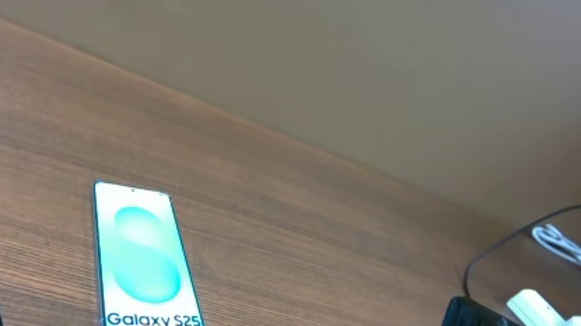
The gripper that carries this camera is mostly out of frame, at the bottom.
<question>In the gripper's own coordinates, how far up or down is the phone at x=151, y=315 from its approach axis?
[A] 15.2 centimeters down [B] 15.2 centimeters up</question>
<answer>A</answer>
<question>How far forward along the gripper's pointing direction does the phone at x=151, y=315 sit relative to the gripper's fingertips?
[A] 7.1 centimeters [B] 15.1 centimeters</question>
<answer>B</answer>
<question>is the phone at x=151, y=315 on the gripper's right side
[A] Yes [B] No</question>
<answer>B</answer>
